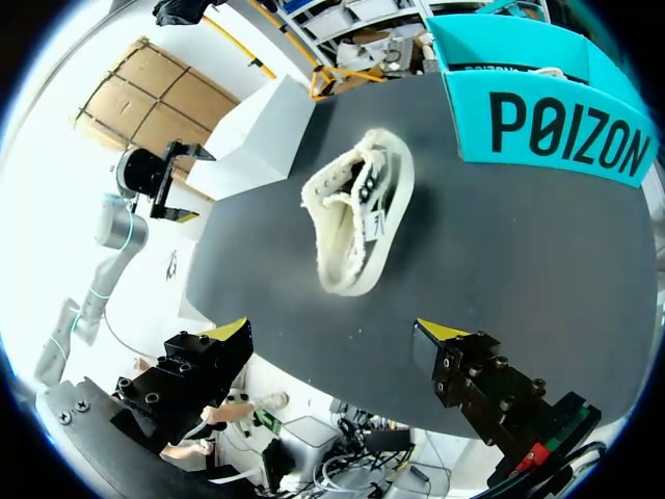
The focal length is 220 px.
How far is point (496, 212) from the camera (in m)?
0.227
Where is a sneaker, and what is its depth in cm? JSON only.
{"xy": [358, 218], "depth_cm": 24.4}
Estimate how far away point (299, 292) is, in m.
0.357
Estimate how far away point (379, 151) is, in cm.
27.4
